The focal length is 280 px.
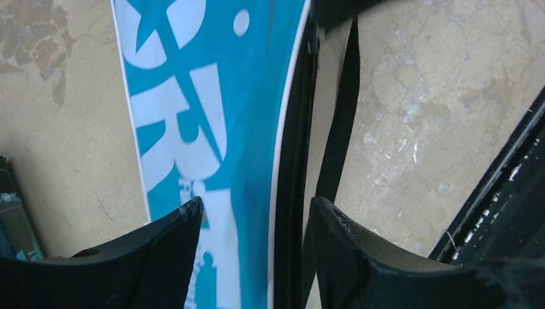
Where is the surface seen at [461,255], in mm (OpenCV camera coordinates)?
(164, 88, 243)

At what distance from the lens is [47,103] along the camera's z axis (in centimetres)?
26.0

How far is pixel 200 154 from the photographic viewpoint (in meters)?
0.201

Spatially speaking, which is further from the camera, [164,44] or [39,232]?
[39,232]

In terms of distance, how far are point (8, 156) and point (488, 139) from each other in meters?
0.446

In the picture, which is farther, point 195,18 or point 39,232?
point 39,232

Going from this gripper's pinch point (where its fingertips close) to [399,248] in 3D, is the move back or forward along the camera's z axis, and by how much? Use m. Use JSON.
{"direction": "back", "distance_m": 0.063}

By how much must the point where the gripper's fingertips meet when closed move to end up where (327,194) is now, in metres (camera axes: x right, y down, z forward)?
(0.054, 0.009, 0.102)

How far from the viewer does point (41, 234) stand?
261mm

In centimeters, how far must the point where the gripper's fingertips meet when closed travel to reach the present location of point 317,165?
11.4

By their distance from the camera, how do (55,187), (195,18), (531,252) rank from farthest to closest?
(55,187) → (531,252) → (195,18)

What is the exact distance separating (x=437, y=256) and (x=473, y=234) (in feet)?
0.121

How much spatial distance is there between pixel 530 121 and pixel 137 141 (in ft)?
1.149

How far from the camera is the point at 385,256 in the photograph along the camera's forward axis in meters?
0.075

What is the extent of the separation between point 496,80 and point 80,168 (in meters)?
0.390

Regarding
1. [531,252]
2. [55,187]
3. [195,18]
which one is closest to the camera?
[195,18]

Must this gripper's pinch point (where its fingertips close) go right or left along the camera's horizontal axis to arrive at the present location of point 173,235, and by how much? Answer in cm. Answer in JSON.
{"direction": "left", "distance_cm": 2.9}

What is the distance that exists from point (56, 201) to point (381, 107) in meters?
0.317

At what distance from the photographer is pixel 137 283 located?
0.244 ft

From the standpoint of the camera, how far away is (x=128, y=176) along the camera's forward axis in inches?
10.12

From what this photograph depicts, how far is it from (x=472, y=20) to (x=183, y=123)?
26.5 centimetres

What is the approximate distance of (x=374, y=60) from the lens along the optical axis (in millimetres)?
247

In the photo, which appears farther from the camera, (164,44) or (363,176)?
(363,176)

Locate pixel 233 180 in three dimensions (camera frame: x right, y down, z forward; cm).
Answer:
(-2.9, 1.6, 18.4)

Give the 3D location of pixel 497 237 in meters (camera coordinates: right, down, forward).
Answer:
(0.194, 0.071, 0.240)

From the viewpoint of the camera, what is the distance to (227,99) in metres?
0.183

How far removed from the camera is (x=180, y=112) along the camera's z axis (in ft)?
0.684
